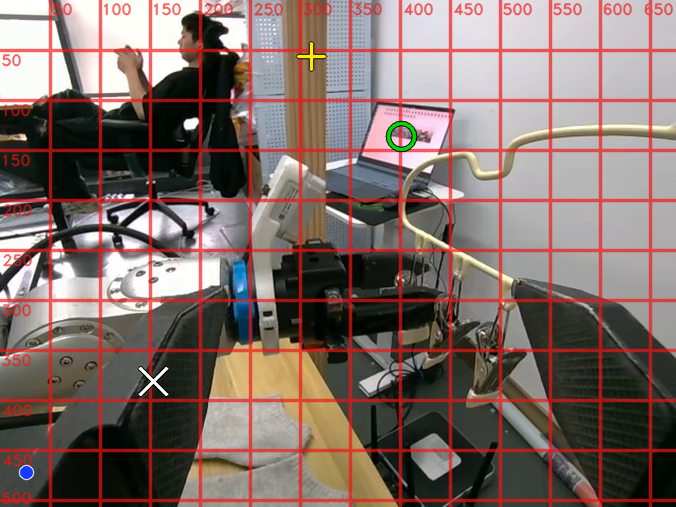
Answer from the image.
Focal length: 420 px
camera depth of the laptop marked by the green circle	141 cm
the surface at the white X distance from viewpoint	7 cm
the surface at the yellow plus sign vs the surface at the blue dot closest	the surface at the blue dot
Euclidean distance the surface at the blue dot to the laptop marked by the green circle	145 cm
